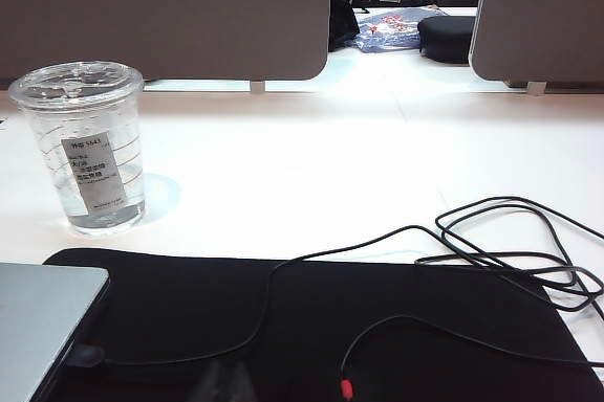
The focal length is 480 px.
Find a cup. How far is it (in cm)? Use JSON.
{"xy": [78, 106], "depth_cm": 33.5}
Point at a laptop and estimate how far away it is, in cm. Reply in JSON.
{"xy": [11, 319], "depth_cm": 28.5}
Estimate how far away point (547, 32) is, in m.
0.640
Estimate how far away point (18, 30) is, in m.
0.668
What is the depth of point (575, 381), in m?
0.261
